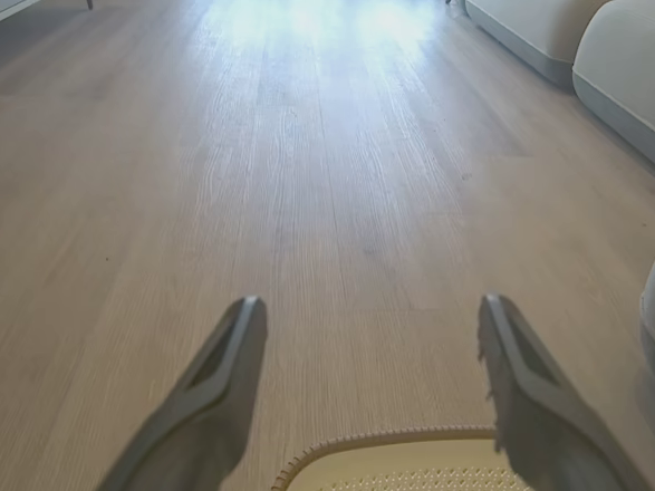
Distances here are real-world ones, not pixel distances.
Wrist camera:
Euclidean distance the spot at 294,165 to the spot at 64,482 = 806 mm
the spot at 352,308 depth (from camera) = 863 mm
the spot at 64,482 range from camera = 623 mm
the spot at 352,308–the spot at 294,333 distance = 104 mm
